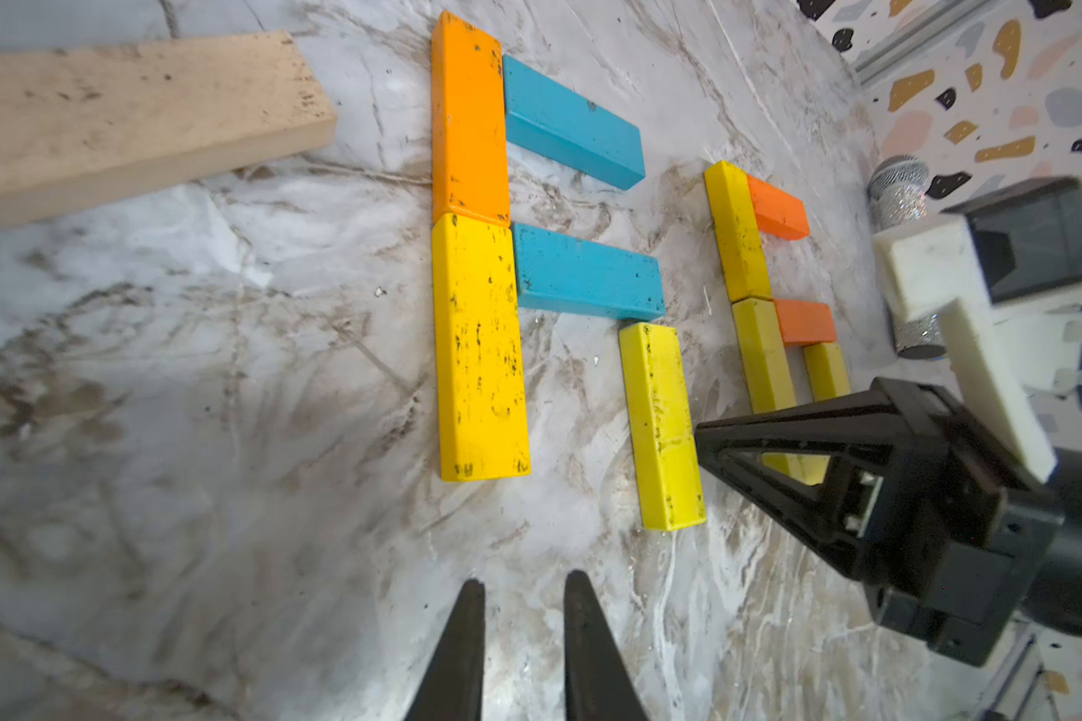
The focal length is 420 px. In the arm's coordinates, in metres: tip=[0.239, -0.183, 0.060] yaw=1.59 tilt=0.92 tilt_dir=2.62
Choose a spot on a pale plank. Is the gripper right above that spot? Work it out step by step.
Pale plank: at (113, 111)
Where the gripper would land: (421, 568)
Error right in the image: about -0.093 m
Error up in the image: about 0.108 m
Image right, in the arm's axes = (cos(yaw), sin(yaw)) = (cos(1.59), sin(1.59)) = (-0.019, 1.000)
Image up, in the arm's axes = (-sin(yaw), cos(yaw)) = (-1.000, -0.019)
Move = error right * image right + error up * image up = -0.093 * (-0.019, 1.000) + 0.108 * (-1.000, -0.019) = (-0.106, -0.095) m
Target = tip + move = (0.239, -0.183) + (-0.106, -0.095) = (0.133, -0.278) m
Distance to move = sqrt((-0.106)^2 + (-0.095)^2) = 0.142 m
Lined up (within 0.02 m)? 0.142 >= 0.02, so no
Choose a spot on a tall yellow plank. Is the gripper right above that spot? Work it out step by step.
Tall yellow plank: at (479, 351)
Where the gripper would land: (421, 568)
Error right in the image: about 0.011 m
Error up in the image: about 0.066 m
Image right, in the arm's axes = (cos(yaw), sin(yaw)) = (cos(1.59), sin(1.59)) = (-0.019, 1.000)
Image up, in the arm's axes = (-sin(yaw), cos(yaw)) = (-1.000, -0.019)
Move = error right * image right + error up * image up = 0.011 * (-0.019, 1.000) + 0.066 * (-1.000, -0.019) = (-0.066, 0.010) m
Target = tip + move = (0.239, -0.183) + (-0.066, 0.010) = (0.173, -0.173) m
Distance to move = sqrt((-0.066)^2 + 0.010^2) = 0.067 m
Lined up (within 0.02 m)? 0.067 >= 0.02, so no
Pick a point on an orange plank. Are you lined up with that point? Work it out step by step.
Orange plank: at (468, 118)
Where the gripper would land: (421, 568)
Error right in the image: about 0.004 m
Error up in the image: about 0.156 m
Image right, in the arm's axes = (cos(yaw), sin(yaw)) = (cos(1.59), sin(1.59)) = (-0.019, 1.000)
Image up, in the arm's axes = (-sin(yaw), cos(yaw)) = (-1.000, -0.019)
Move = error right * image right + error up * image up = 0.004 * (-0.019, 1.000) + 0.156 * (-1.000, -0.019) = (-0.156, 0.001) m
Target = tip + move = (0.239, -0.183) + (-0.156, 0.001) = (0.083, -0.182) m
Distance to move = sqrt((-0.156)^2 + 0.001^2) = 0.156 m
Lined up (within 0.02 m)? 0.156 >= 0.02, so no
